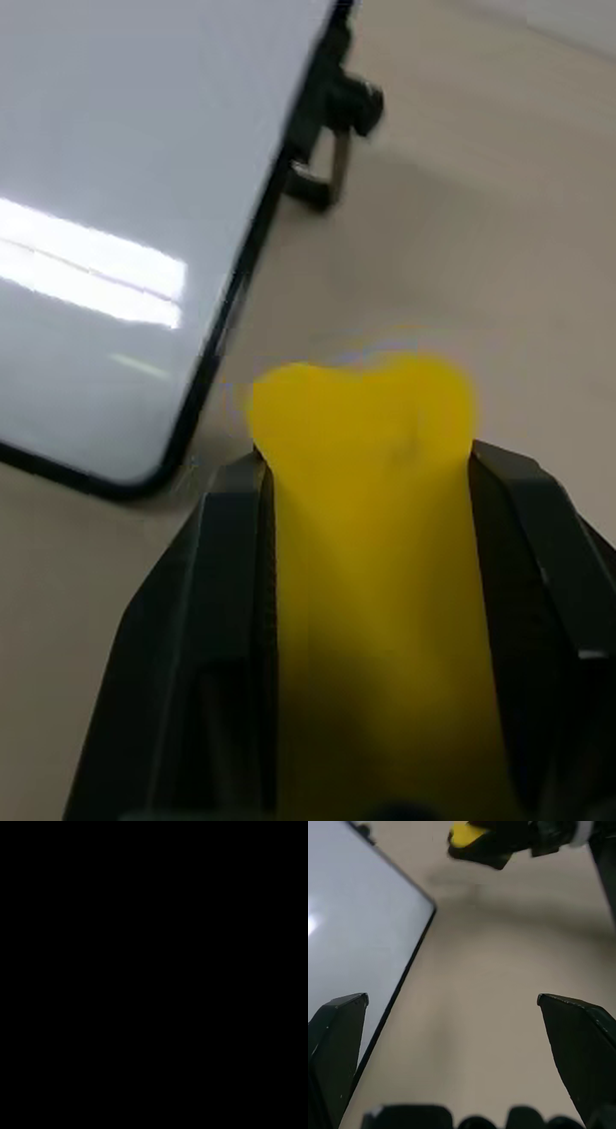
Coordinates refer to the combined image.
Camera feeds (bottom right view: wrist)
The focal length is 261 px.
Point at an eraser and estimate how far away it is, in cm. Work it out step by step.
Position in the image: (466, 833)
Edges: (450, 834), (483, 834)
Span in the image = 483 - 450 = 33 px
Physical span ≈ 3.2 cm
Depth = focal length * physical span / span in the image = 261 * 3.2 / 33 = 25.3 cm
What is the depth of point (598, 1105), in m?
0.07
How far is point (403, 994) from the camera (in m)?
0.23
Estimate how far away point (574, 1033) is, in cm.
7.9
